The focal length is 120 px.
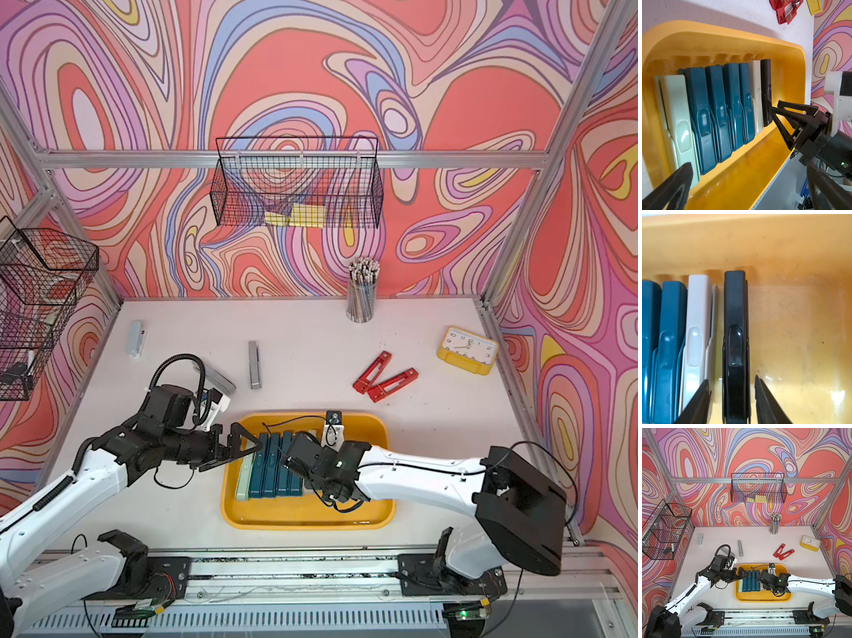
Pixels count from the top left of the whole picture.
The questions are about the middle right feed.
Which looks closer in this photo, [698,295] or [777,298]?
[698,295]

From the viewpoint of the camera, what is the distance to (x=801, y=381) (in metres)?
0.145

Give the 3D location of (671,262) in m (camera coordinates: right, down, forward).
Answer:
(-0.079, -0.056, 0.116)

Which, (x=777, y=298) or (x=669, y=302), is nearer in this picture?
(x=669, y=302)

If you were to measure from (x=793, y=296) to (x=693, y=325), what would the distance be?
11.8cm

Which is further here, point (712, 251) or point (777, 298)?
point (777, 298)

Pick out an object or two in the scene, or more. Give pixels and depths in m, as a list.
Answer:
- black pliers [735, 301]: 0.109 m

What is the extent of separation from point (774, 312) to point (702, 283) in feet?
0.289

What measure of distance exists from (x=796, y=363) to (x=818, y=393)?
3.8 cm

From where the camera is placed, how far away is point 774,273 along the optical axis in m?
0.142

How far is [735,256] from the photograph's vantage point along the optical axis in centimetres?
11.4

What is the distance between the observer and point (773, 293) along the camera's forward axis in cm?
14.7

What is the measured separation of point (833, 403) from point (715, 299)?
174mm

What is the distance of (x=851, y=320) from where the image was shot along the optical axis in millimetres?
144

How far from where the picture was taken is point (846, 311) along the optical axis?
0.146 meters

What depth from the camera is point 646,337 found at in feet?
0.363

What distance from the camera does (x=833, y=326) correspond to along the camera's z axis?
0.480 feet

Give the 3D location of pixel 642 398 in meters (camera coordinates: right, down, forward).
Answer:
(-0.106, 0.076, 0.109)
